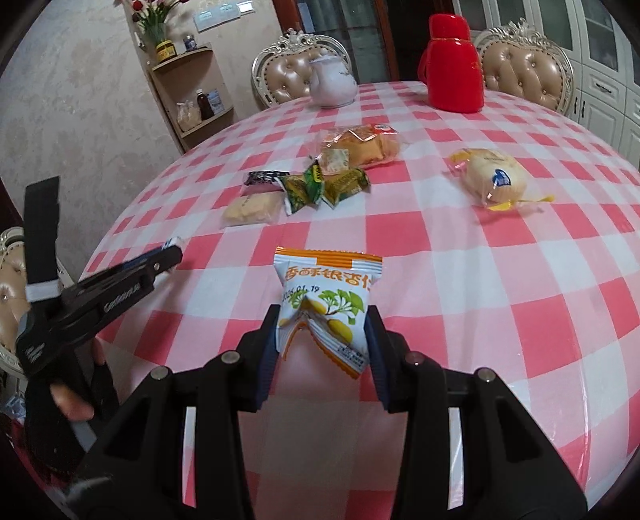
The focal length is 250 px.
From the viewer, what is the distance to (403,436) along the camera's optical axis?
10.5cm

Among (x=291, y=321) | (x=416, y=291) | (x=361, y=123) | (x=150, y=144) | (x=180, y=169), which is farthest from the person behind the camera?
(x=150, y=144)

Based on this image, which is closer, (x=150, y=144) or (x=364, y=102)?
(x=364, y=102)

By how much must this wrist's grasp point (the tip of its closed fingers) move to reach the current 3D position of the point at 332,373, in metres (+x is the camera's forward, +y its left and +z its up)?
(0.015, -0.006, -0.041)

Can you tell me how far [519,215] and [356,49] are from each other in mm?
2057

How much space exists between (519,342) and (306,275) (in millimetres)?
151

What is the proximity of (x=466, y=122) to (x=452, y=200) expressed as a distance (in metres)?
0.296

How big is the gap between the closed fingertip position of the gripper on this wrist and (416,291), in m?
0.081

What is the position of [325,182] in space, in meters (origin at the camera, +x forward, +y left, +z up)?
(0.268, -0.004, 0.077)

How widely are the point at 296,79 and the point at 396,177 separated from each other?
3.931 ft

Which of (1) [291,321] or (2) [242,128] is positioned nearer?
(1) [291,321]

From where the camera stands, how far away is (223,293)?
0.706ft

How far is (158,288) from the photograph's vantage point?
244 millimetres

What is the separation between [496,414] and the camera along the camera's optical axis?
46mm

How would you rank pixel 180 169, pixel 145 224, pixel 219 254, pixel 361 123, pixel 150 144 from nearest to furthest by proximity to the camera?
pixel 219 254 → pixel 145 224 → pixel 361 123 → pixel 180 169 → pixel 150 144

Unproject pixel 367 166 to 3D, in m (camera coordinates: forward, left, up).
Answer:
(0.300, -0.058, 0.109)

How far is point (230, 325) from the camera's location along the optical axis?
18.7cm

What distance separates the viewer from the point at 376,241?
216mm

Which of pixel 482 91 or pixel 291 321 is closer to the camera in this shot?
pixel 291 321

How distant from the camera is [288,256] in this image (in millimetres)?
132

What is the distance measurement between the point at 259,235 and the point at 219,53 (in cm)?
137.2

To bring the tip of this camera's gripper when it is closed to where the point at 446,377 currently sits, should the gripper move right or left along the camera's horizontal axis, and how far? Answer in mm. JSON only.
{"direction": "right", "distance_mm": 42}

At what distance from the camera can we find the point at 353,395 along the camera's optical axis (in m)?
0.131

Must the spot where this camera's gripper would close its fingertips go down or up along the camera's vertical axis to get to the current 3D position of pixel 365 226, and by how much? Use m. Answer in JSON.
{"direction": "up", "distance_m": 0.061}

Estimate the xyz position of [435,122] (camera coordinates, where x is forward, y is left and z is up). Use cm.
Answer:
(40.1, -22.5, 25.6)

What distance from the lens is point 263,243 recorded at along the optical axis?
25.0cm

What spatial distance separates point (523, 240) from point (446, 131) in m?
0.281
